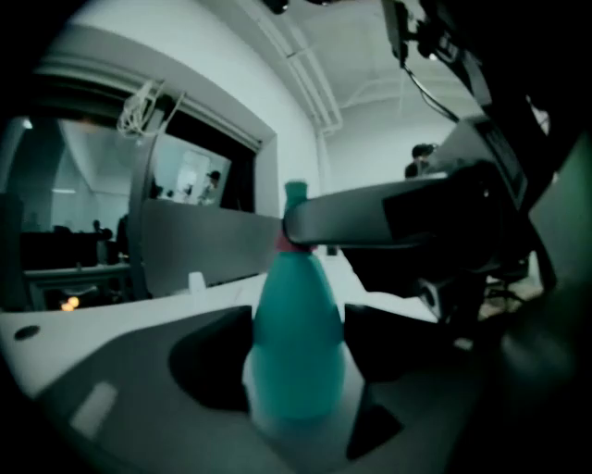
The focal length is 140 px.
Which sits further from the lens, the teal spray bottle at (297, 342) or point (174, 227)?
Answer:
point (174, 227)
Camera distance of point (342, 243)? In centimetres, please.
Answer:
8.5 centimetres
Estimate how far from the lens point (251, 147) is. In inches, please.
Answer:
39.6 inches
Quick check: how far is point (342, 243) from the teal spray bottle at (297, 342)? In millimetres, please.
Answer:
67 millimetres
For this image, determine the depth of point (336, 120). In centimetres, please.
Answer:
190.4 centimetres
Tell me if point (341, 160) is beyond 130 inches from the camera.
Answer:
nope
